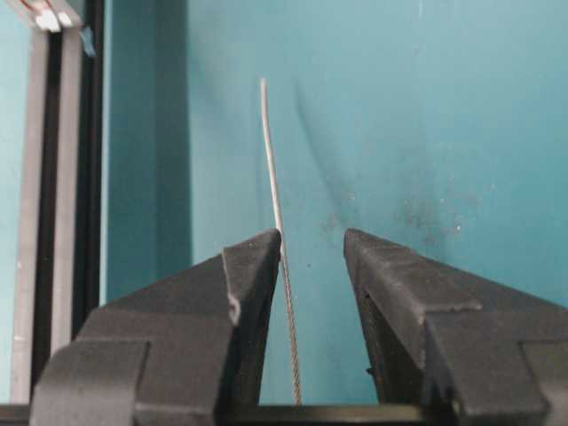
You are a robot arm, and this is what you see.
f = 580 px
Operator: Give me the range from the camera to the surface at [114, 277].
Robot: around 8.6 inches
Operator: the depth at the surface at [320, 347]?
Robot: around 8.0 inches
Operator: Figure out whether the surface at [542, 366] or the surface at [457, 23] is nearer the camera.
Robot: the surface at [542, 366]
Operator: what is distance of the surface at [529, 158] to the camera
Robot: around 8.2 inches
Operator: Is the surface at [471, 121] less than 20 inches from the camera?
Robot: yes
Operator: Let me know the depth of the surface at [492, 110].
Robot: around 8.4 inches
